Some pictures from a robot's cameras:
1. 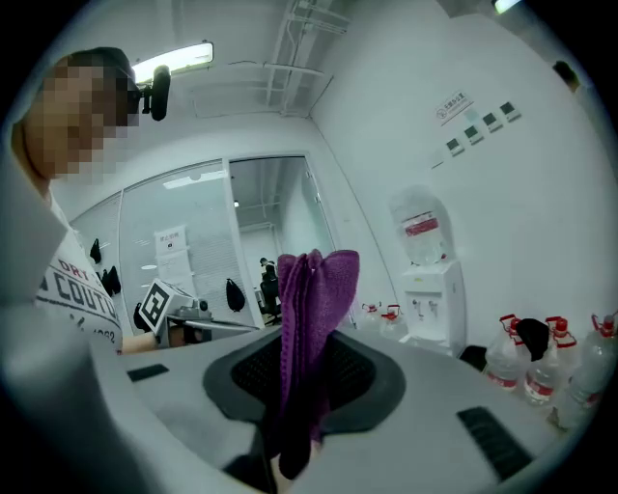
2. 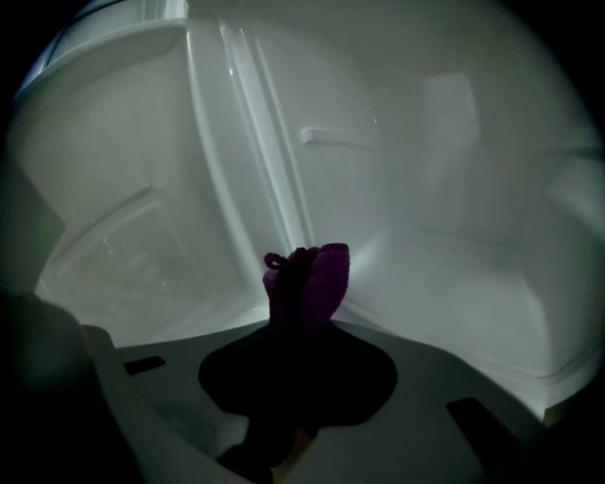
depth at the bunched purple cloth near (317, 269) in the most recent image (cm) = 8.3
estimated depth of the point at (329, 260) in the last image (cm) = 8.6
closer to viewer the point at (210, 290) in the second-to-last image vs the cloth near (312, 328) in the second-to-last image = cloth near (312, 328) in the second-to-last image
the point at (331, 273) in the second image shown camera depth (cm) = 8.4
